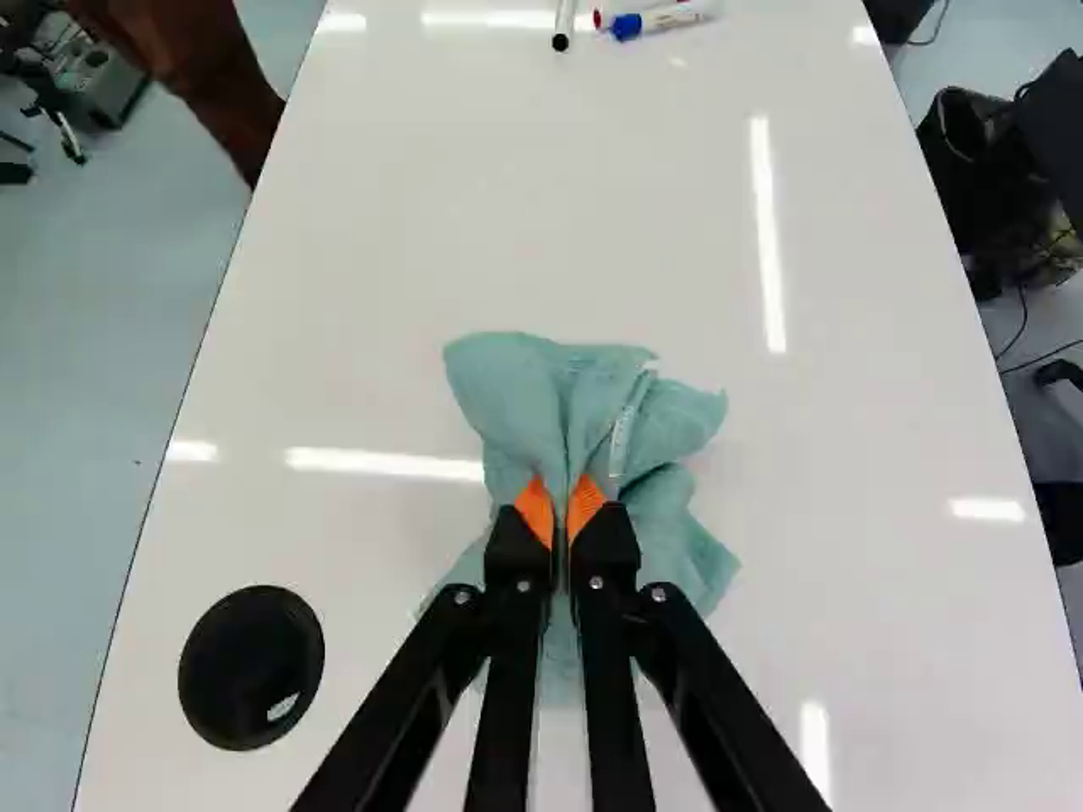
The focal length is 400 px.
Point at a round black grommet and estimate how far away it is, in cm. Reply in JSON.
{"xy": [251, 669], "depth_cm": 23.3}
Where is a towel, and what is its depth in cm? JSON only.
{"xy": [593, 406], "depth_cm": 19.7}
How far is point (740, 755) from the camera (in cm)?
8.3
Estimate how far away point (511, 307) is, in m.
0.310
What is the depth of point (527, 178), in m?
0.349
